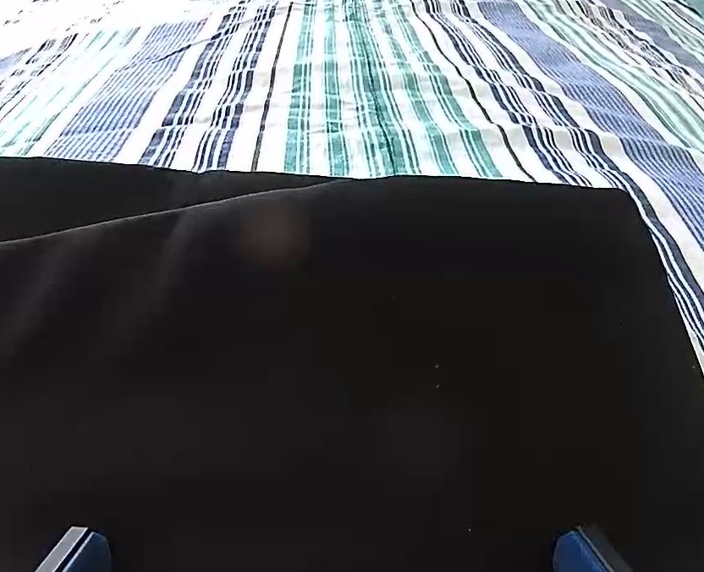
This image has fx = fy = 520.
distance from camera to the surface at [626, 364] - 13 centimeters
depth of the surface at [485, 93] - 31 centimeters
the surface at [210, 56] depth estimate - 36 centimeters
the surface at [467, 365] distance from lens - 13 centimeters
the surface at [151, 570] camera distance - 9 centimeters
camera depth of the surface at [187, 506] - 10 centimeters
straight-line distance the surface at [151, 570] to the surface at [467, 365] - 9 centimeters
the surface at [416, 550] range from camera - 10 centimeters
